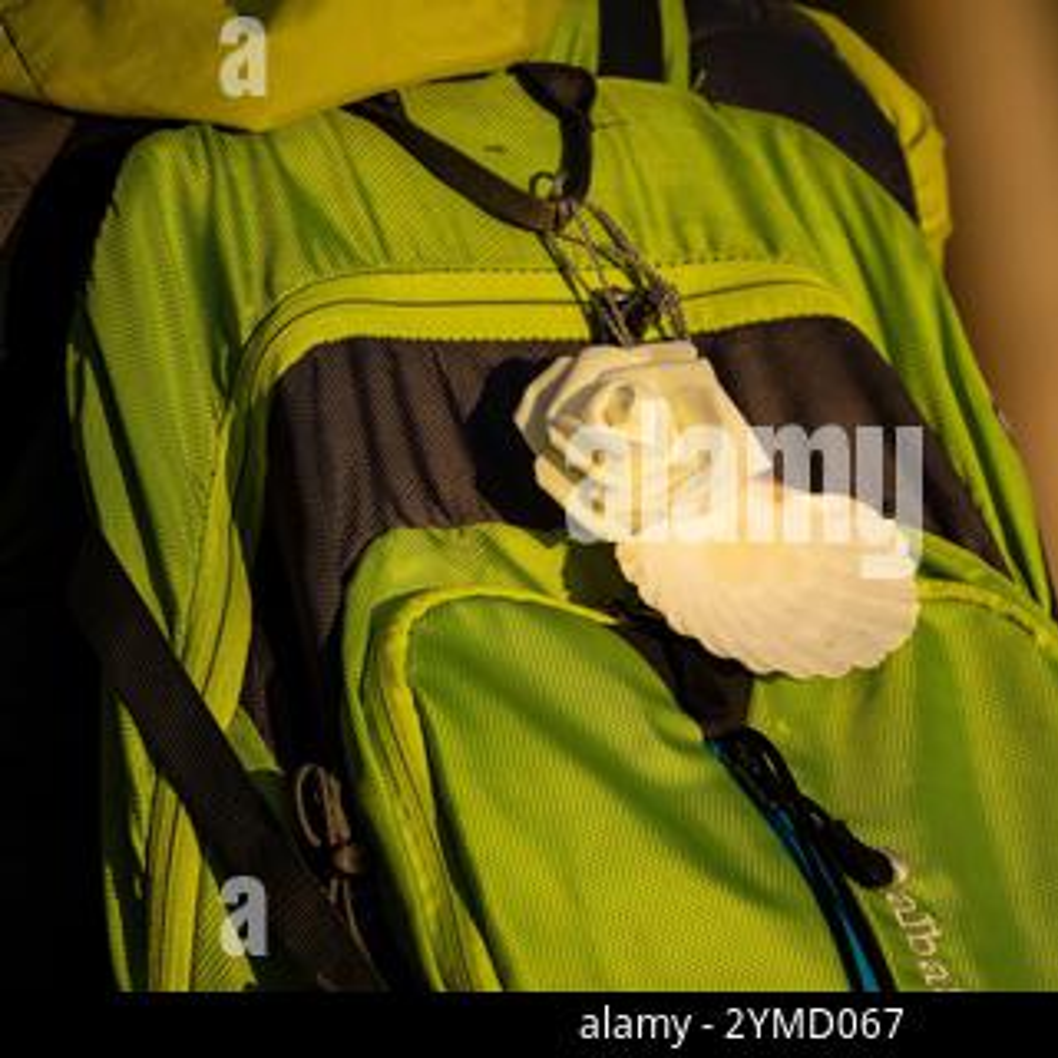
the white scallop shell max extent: 9.5 cm
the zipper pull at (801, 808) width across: 0.8 cm
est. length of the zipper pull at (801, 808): 6.9 cm
